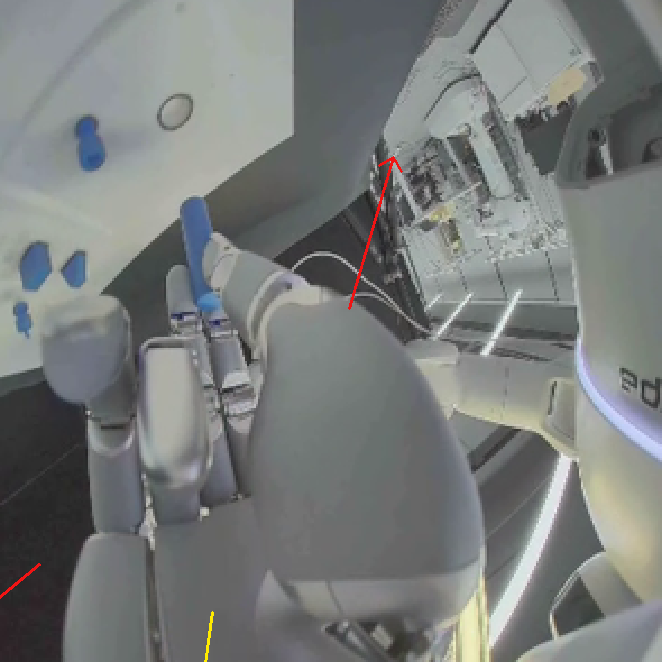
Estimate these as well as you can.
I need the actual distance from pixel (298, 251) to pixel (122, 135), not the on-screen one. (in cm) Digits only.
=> 58.1
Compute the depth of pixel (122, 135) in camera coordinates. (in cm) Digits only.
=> 9.2
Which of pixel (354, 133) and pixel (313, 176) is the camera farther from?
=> pixel (313, 176)
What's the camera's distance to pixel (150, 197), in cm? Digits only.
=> 15.2
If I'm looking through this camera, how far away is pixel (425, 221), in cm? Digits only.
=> 310.0
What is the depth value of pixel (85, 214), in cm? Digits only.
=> 10.8
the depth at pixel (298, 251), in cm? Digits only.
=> 66.6
